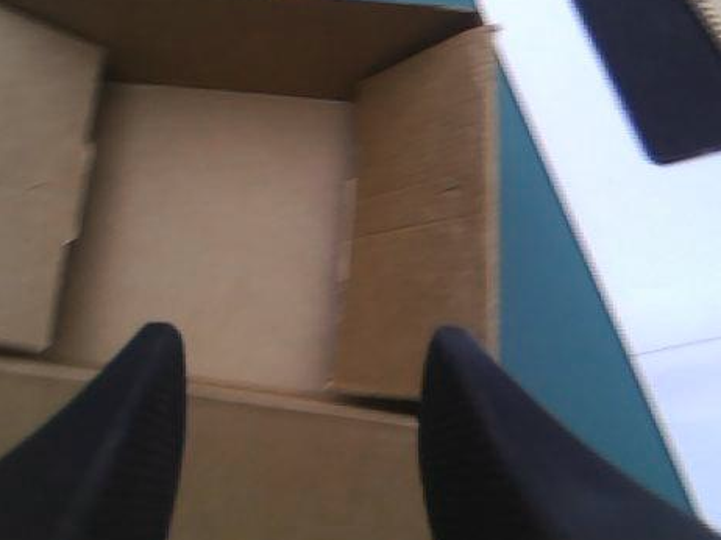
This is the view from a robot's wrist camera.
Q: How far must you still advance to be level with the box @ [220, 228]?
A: roughly 30.4 centimetres
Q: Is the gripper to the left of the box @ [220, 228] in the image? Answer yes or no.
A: no
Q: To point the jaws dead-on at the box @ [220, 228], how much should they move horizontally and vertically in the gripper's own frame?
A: 4.5 centimetres to the left; 11.2 centimetres down
